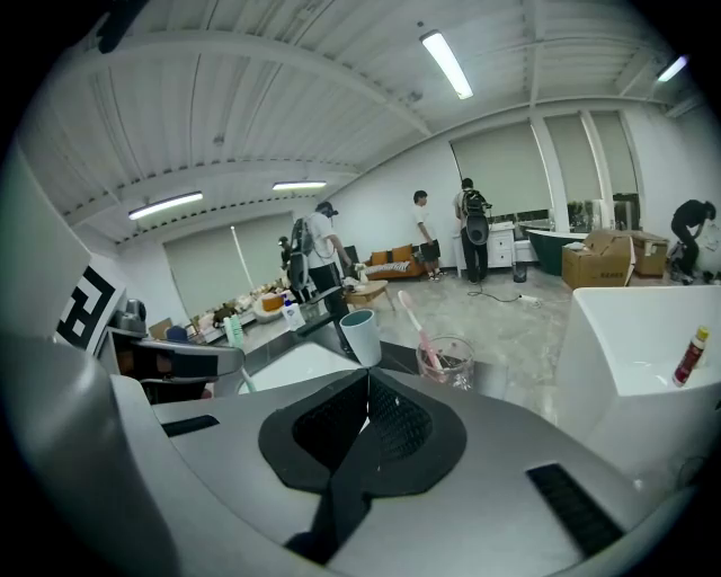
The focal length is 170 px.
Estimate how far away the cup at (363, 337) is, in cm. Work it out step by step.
Actual size ≈ 6.9 cm
Opposite edges: (348, 341), (379, 335)
Apparent size = sqrt((379 - 348)^2 + (341 - 335)^2) = 32 px
Distance = focal length * actual size / apparent size = 170 * 6.9 / 32 = 36.7 cm
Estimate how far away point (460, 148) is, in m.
2.454
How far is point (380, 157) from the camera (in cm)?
320.0
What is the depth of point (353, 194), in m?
4.199
